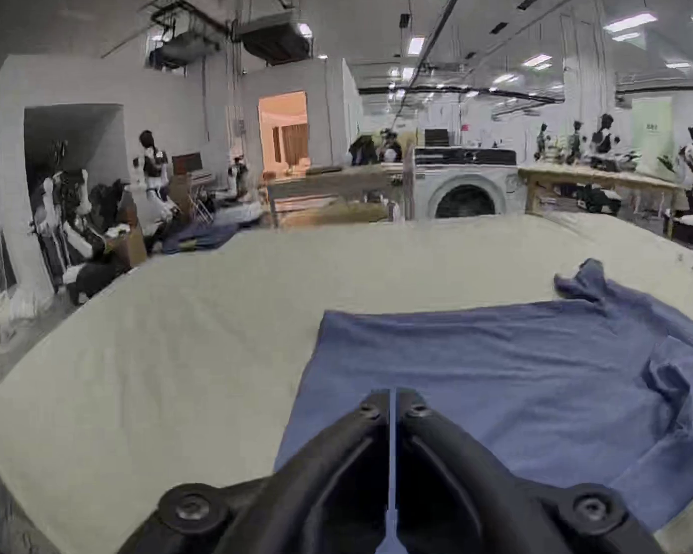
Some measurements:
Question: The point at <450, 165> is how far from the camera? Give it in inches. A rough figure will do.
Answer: 51 in

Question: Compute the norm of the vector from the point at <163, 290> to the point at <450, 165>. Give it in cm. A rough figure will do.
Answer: 133 cm

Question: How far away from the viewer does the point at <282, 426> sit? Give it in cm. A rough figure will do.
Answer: 28 cm

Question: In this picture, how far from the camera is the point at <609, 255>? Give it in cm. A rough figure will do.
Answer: 53 cm

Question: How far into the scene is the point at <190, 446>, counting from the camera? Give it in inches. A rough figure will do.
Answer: 10 in

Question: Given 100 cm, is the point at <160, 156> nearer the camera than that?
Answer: no

